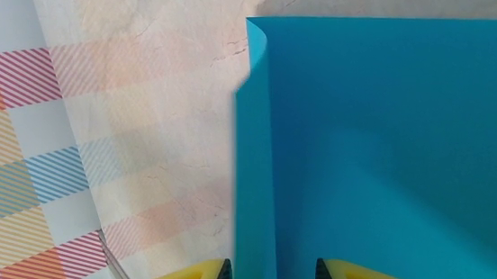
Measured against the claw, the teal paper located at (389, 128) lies right.
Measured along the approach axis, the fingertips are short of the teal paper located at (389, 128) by 2.2 cm.
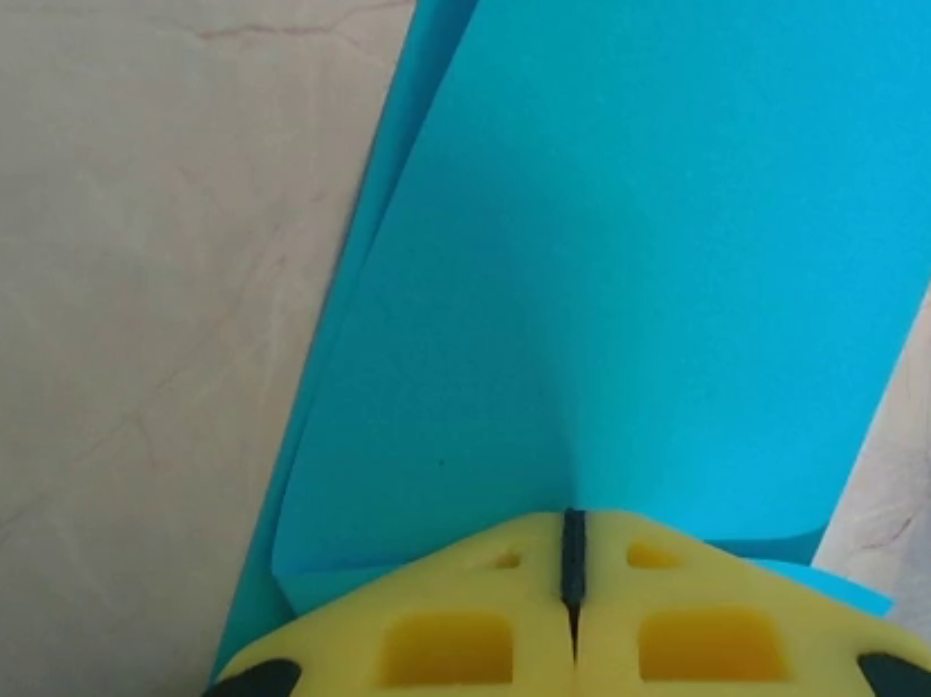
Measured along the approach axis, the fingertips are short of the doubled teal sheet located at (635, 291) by 1.0 cm.
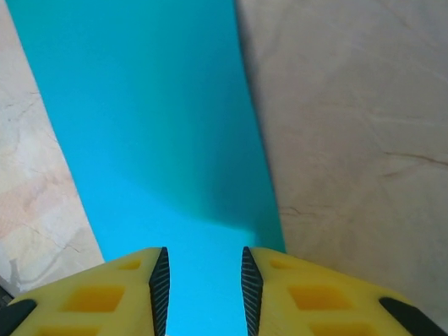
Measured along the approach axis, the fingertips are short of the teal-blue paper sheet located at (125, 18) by 2.9 cm.
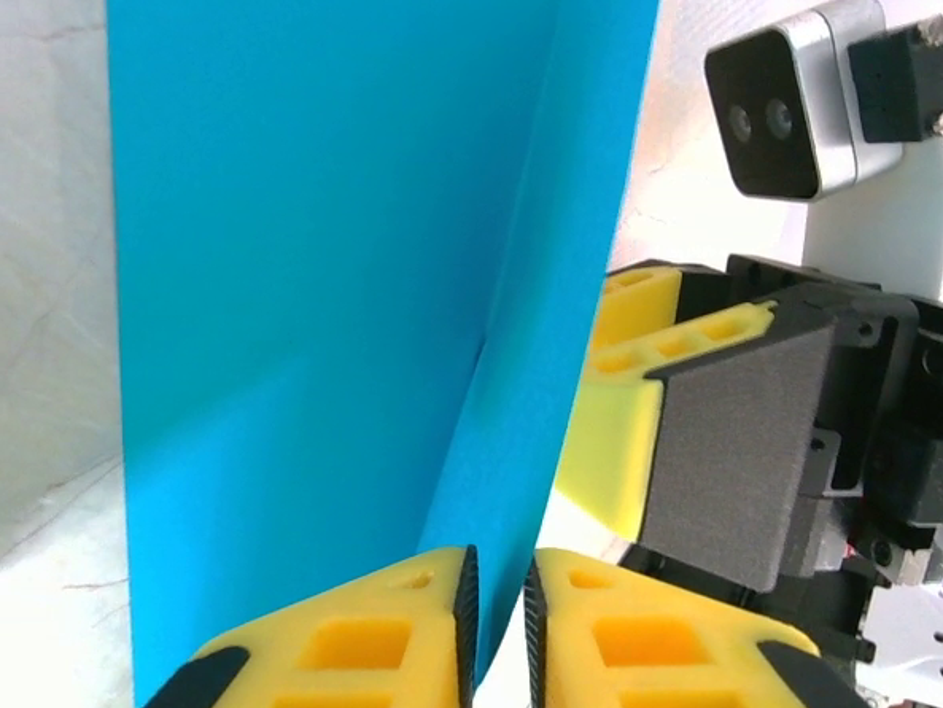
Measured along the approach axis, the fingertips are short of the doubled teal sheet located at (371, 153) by 4.7 cm.
